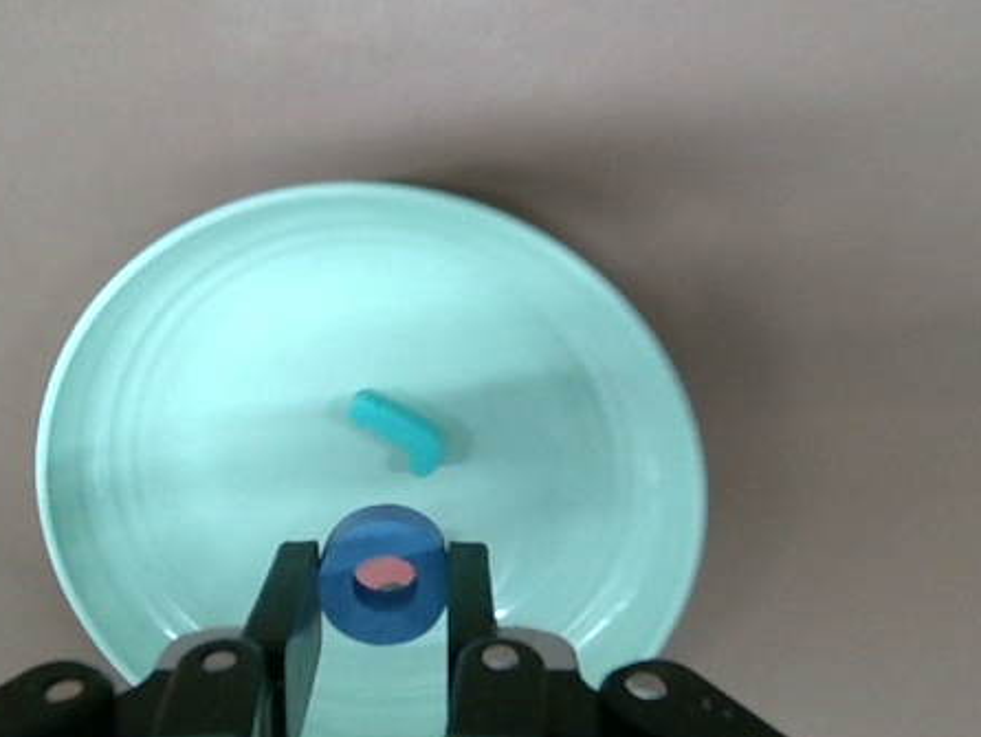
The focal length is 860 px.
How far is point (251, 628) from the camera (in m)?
0.129
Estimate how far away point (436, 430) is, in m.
0.260
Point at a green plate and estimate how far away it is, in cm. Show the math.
Position in the image: (199, 445)
Opposite edges: (40, 431), (696, 434)
Apparent size = sqrt((696 - 40)^2 + (434 - 431)^2) = 656 px
Actual size: about 18.7 cm
Distance from the camera = focal length * actual size / apparent size = 860 * 18.7 / 656 = 24.5 cm
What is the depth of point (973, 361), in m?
0.253
